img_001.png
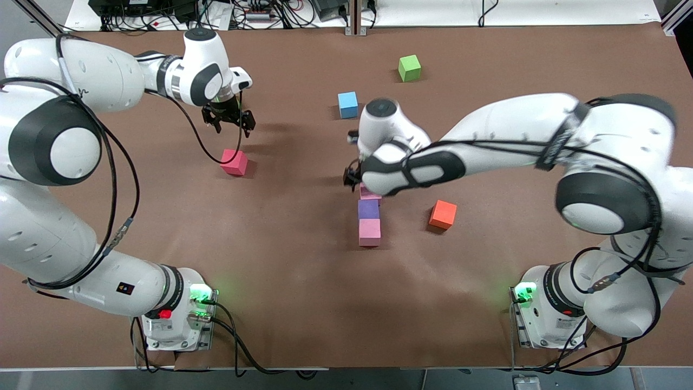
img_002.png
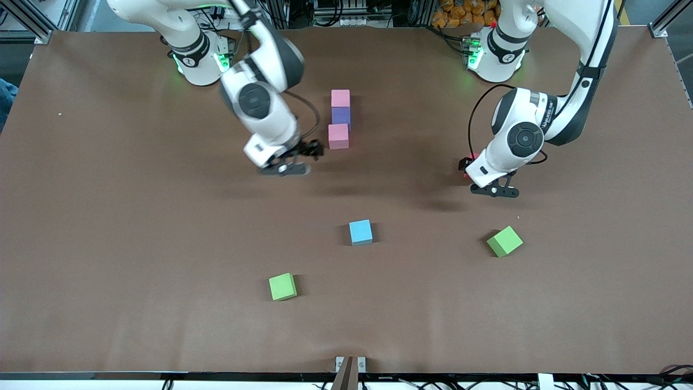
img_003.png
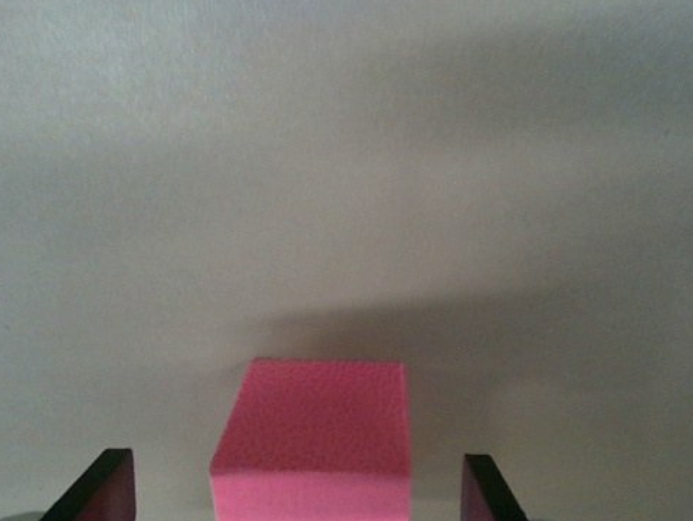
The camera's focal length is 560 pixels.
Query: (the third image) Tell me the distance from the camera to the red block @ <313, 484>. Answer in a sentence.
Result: The range from the camera to the red block @ <313, 484> is 16.3 centimeters.
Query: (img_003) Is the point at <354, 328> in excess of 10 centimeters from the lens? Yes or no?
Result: Yes
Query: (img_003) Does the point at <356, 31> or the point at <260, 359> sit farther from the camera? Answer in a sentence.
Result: Of the two, the point at <356, 31> and the point at <260, 359>, the farther is the point at <260, 359>.
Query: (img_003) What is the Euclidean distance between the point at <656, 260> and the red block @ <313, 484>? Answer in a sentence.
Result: The point at <656, 260> and the red block @ <313, 484> sit about 13.8 centimeters from each other.
